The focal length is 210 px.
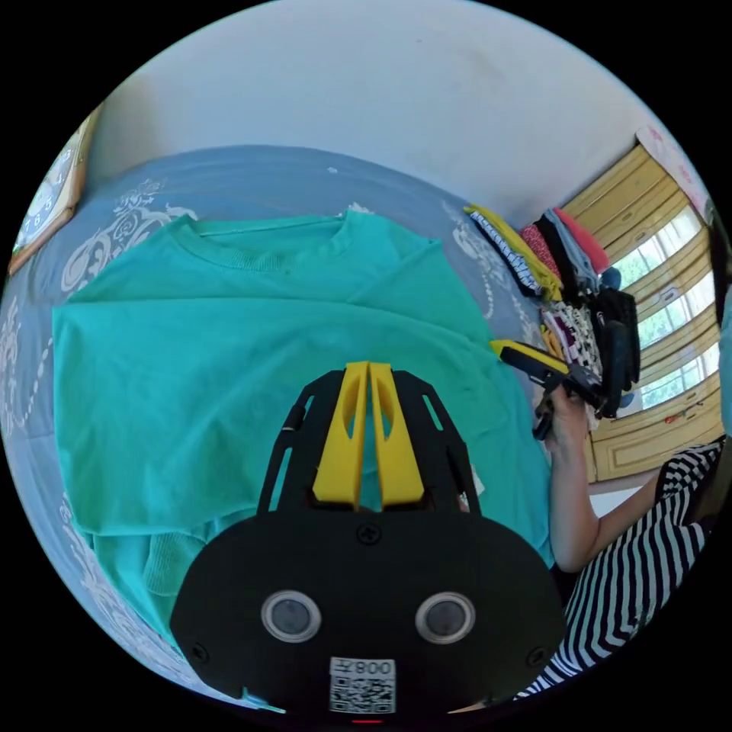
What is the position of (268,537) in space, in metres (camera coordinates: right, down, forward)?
(-0.027, 0.045, 0.044)

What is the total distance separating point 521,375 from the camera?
439mm

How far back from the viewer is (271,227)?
0.26 meters

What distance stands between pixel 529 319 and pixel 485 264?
9.55 inches

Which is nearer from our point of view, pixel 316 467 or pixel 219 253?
pixel 316 467

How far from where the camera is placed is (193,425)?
5.99 inches

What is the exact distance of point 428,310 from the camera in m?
0.33

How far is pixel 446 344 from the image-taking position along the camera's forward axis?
0.29 meters

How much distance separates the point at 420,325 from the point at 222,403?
0.837 feet

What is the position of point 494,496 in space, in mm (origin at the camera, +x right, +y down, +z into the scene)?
(200, 200, 273)

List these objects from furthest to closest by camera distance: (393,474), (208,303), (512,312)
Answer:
1. (512,312)
2. (208,303)
3. (393,474)

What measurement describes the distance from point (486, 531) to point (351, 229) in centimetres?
40.1

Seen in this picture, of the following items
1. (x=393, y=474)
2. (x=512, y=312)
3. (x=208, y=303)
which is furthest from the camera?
(x=512, y=312)

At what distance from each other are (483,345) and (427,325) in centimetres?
13.6

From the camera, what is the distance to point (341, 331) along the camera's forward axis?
9.50 inches

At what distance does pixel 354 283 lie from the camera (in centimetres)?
28.6

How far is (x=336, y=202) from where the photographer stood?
1.176ft

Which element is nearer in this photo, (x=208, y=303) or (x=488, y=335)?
(x=208, y=303)

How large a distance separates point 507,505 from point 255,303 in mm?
484

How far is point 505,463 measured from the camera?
0.998 feet

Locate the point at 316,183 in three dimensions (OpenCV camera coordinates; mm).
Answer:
(-117, -417, 358)

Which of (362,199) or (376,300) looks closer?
(376,300)

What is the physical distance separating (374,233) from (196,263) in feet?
0.96
